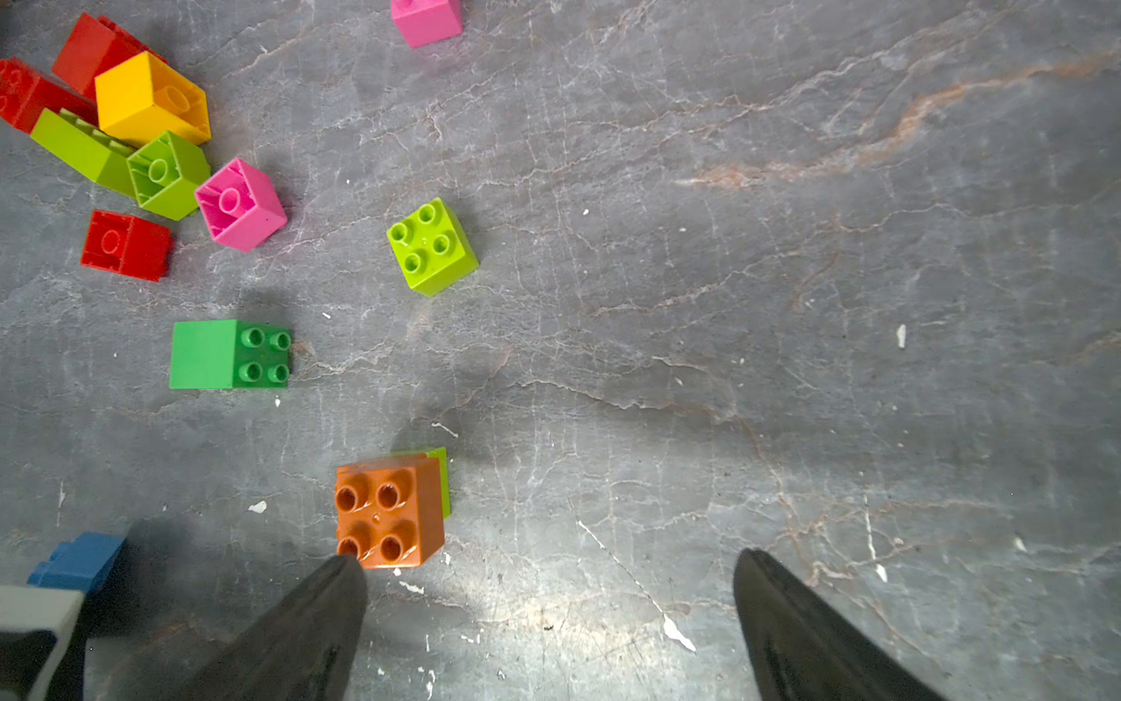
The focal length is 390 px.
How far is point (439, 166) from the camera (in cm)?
21.2
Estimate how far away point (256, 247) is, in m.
0.231
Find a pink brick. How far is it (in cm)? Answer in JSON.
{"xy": [239, 202], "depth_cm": 20.9}
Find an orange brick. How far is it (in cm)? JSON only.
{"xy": [387, 490], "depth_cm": 13.9}
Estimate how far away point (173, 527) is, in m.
0.225
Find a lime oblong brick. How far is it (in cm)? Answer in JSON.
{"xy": [430, 244], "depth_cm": 18.7}
